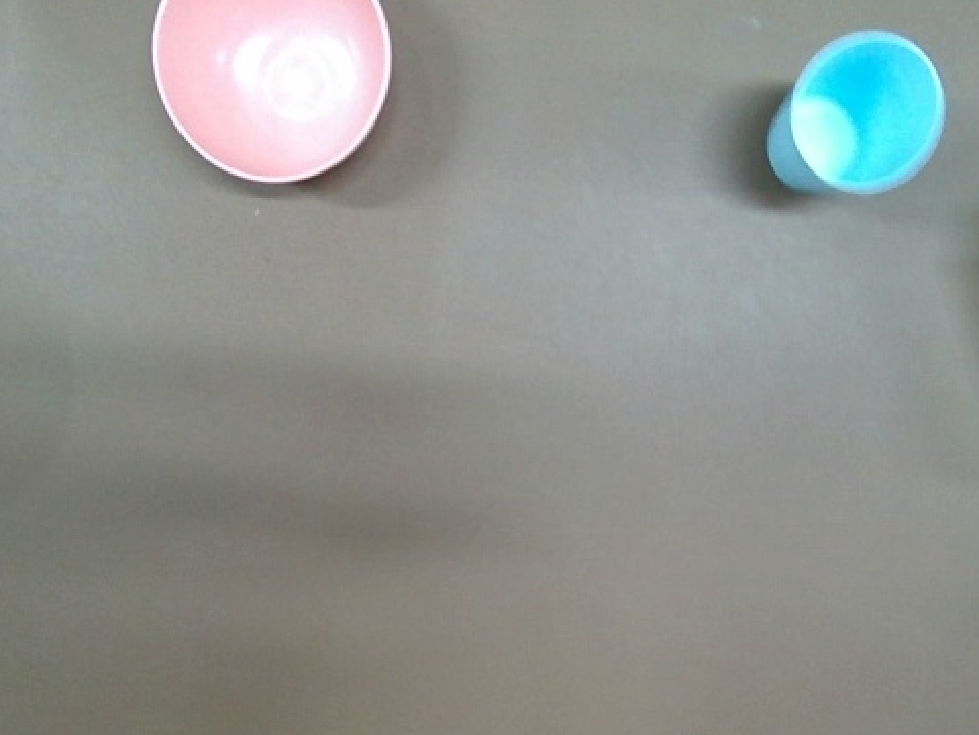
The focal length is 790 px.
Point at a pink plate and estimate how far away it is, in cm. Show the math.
Location: (272, 62)
Opposite edges: (156, 76), (388, 76)
Apparent size = 388 − 156 = 232 px
Actual size ≈ 13.3 cm
Depth = focal length × actual size / apparent size = 790 × 13.3 / 232 = 45.3 cm
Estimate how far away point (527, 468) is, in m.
0.531
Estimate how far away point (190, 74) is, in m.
0.461
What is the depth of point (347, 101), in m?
0.476
